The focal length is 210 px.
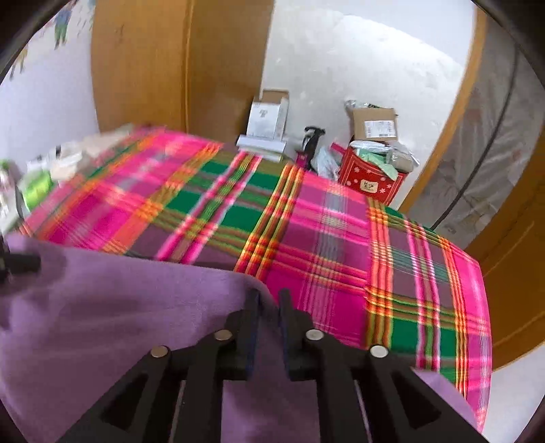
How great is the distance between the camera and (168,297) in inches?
5.59

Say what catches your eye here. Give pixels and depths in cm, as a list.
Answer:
- cardboard box (373, 124): 70.9 cm
- red box (369, 179): 75.1 cm
- white box (267, 115): 90.2 cm

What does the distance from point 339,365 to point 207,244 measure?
0.539ft

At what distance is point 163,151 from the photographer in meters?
0.305

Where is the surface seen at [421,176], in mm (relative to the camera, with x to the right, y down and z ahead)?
(788, -330, 852)

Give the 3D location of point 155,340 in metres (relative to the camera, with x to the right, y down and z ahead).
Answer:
(-0.083, 0.074, 0.122)

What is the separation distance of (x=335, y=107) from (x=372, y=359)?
3.588 feet

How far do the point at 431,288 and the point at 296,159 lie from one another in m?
1.018

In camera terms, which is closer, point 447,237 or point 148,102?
point 148,102

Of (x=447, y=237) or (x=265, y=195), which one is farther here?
(x=447, y=237)

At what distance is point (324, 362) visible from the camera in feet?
0.206

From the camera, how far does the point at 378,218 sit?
10.15 inches

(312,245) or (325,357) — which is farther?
(312,245)

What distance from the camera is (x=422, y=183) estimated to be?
0.874m

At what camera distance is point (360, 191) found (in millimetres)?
816

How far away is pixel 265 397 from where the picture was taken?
10.0 cm

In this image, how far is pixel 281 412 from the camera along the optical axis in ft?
0.309

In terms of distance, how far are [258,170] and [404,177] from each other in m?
0.747
